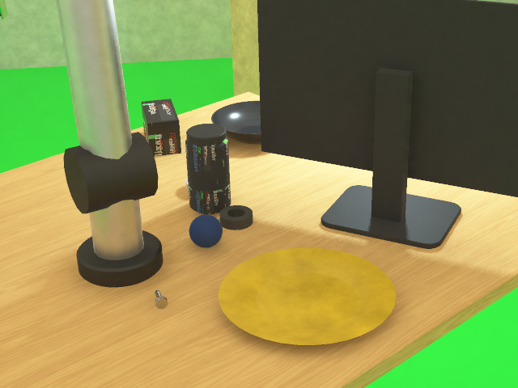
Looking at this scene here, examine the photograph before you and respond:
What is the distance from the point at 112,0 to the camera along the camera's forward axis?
128.1 centimetres

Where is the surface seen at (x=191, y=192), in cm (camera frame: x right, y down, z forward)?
(-12.3, -0.2, 160.7)

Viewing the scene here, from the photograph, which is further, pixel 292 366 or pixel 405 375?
pixel 405 375

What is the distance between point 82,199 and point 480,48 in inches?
26.04

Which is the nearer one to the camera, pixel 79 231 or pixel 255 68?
pixel 79 231

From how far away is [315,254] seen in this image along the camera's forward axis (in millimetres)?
1449

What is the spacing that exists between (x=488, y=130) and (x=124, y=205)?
1.958ft

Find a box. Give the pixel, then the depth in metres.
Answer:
[161, 127], 1.831 metres

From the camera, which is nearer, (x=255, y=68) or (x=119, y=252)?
(x=119, y=252)

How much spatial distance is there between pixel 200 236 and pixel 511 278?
507 mm

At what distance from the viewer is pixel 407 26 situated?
1.42 meters

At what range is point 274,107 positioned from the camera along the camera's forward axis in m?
1.60

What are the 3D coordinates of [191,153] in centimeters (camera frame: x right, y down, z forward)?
(-12.0, -7.2, 156.5)

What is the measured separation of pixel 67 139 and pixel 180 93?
2.323ft

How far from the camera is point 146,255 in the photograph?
1422mm

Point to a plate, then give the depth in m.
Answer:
[307,296], 1.358 m

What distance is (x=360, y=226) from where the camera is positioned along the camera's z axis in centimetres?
153.8

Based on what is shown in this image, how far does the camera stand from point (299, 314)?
4.316ft

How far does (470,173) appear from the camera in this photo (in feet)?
4.84
